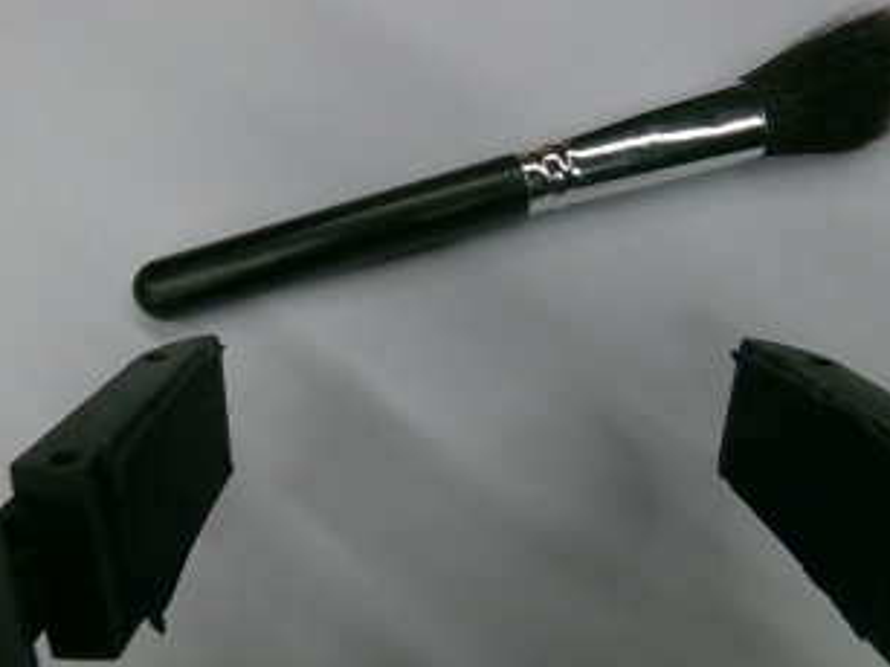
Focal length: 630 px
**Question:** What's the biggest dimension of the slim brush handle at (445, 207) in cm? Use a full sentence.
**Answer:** The true length of the slim brush handle at (445, 207), not its pixel size, is 7.3cm.

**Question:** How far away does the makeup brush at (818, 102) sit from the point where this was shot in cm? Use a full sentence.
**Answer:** The makeup brush at (818, 102) sits 11.2cm from the camera.

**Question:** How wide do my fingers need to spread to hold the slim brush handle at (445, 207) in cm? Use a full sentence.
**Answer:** To fit around the slim brush handle at (445, 207), the fingers should spread 1.1cm.

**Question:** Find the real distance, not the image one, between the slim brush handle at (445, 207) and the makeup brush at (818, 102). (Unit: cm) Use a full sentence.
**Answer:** Taking depth into account, the slim brush handle at (445, 207) and the makeup brush at (818, 102) are 7.0cm apart.

